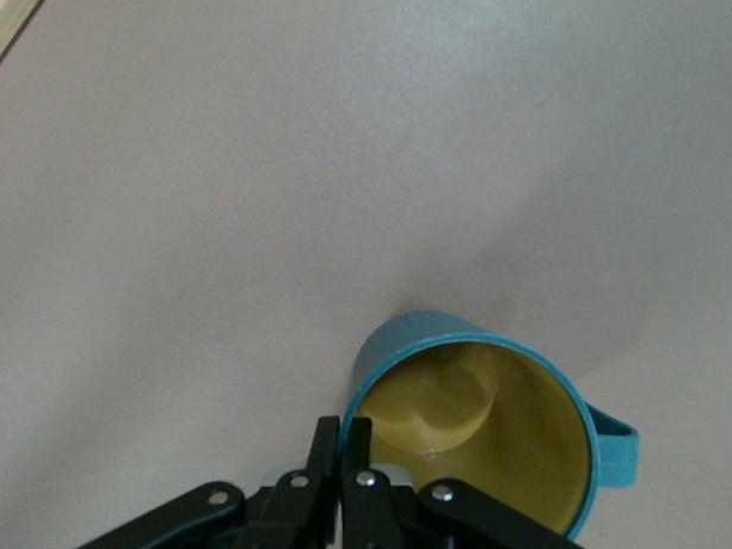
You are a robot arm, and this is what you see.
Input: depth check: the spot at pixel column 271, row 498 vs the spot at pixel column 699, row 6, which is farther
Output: The spot at pixel column 699, row 6.
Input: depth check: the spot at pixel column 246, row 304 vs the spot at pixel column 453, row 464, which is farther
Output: The spot at pixel column 246, row 304.
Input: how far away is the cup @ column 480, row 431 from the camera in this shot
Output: About 0.222 meters.
